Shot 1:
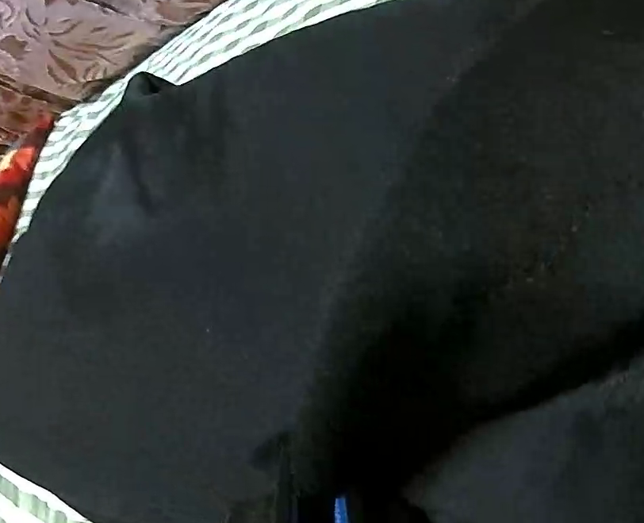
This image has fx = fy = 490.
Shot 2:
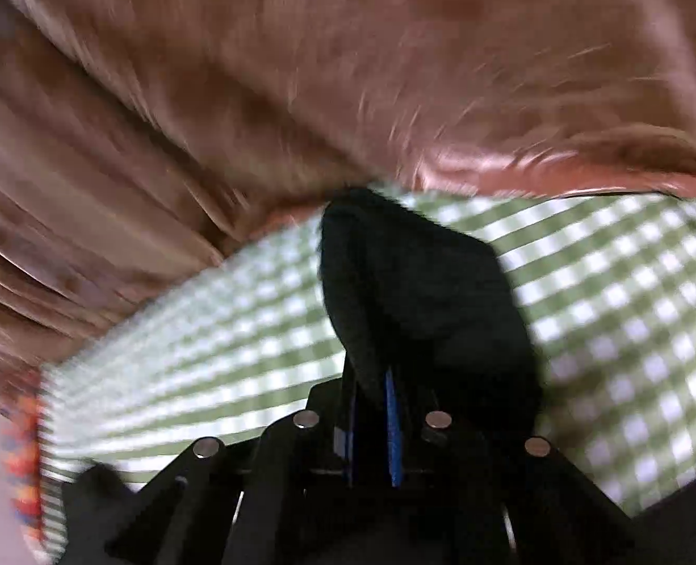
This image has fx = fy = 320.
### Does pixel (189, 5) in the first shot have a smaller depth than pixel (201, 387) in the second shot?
no

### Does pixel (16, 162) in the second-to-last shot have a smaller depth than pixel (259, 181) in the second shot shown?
no

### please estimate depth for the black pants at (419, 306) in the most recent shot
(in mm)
about 218 mm

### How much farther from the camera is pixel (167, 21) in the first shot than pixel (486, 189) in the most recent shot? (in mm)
234 mm

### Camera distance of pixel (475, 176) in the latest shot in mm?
about 267 mm

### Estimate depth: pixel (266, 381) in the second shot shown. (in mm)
about 271 mm

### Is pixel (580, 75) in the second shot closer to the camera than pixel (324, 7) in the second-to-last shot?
yes

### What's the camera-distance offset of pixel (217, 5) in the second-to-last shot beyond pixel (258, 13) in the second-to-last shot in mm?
about 125 mm

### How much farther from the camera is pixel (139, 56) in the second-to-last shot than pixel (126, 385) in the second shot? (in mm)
183 mm

